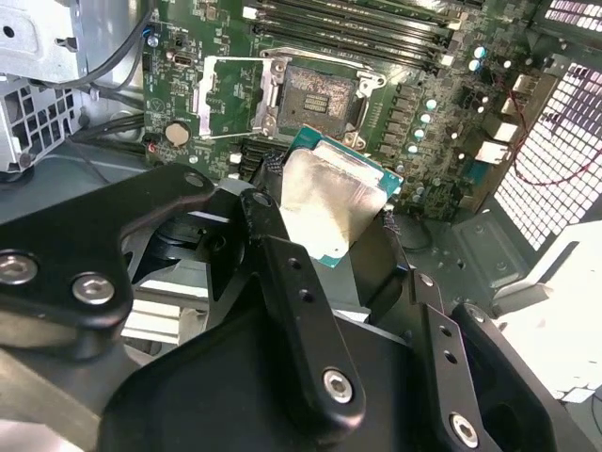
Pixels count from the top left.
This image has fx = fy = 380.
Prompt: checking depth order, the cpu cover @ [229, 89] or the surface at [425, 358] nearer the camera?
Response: The surface at [425, 358]

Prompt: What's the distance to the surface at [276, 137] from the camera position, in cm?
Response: 33 cm

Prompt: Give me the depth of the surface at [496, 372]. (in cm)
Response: 10 cm

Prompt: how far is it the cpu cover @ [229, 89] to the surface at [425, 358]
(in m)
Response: 0.28 m

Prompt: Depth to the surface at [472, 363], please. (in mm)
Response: 103 mm

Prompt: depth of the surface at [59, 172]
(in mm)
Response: 317 mm

